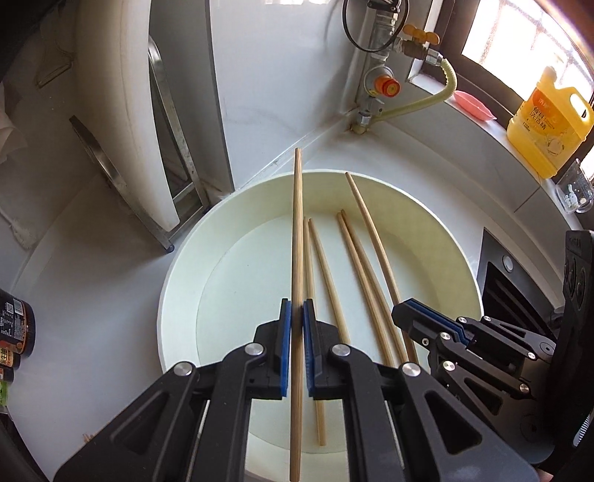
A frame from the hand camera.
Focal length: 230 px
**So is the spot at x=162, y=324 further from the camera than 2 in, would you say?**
yes

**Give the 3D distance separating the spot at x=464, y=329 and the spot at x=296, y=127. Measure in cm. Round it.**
about 29 cm

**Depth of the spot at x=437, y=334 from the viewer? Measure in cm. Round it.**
about 12 cm

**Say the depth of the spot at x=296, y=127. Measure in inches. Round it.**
about 11 in

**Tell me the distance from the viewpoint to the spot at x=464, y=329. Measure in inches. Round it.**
about 5 in

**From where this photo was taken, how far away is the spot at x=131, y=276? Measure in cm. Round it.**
about 23 cm

